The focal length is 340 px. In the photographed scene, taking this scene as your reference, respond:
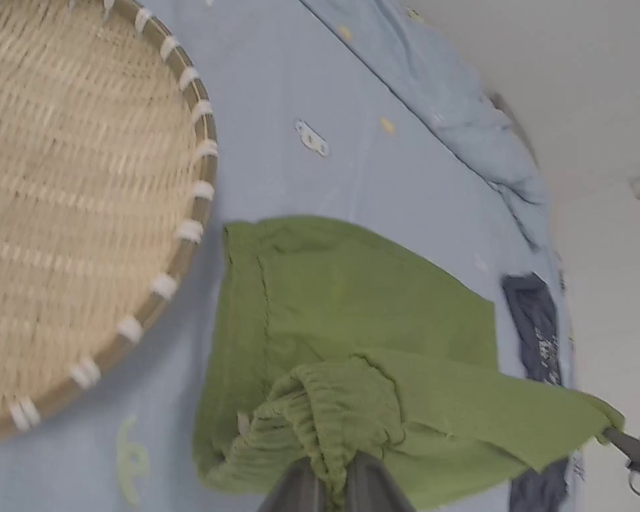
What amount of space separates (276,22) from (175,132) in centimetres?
31.7

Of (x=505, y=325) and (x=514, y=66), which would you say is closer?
(x=505, y=325)

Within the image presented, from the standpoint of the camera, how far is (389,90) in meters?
0.587

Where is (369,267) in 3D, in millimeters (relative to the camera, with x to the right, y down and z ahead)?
(52, 12, 358)

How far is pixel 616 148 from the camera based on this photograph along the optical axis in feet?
3.874

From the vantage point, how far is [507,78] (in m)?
1.428

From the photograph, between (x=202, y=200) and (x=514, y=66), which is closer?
(x=202, y=200)

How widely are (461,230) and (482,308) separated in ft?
0.489

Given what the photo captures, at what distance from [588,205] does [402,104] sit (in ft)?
3.619

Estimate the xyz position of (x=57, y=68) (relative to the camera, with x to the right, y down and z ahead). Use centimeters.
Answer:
(-18.6, -13.6, 19.3)

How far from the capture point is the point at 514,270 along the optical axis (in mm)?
759

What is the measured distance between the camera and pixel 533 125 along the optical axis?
1.575 m

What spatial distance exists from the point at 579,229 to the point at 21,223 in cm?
156.8

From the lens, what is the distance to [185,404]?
0.208m

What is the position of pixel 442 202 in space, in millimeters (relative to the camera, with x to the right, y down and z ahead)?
(212, -95, 577)

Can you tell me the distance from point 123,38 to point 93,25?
27mm

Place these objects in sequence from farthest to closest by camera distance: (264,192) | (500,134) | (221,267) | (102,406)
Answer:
(500,134) > (264,192) > (221,267) > (102,406)

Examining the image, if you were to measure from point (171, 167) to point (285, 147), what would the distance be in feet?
0.532

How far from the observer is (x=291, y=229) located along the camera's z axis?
0.302 meters

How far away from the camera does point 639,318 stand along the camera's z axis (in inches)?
32.50

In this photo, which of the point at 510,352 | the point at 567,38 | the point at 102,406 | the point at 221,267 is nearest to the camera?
the point at 102,406

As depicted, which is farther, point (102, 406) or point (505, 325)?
point (505, 325)

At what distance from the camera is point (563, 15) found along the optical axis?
43.54 inches
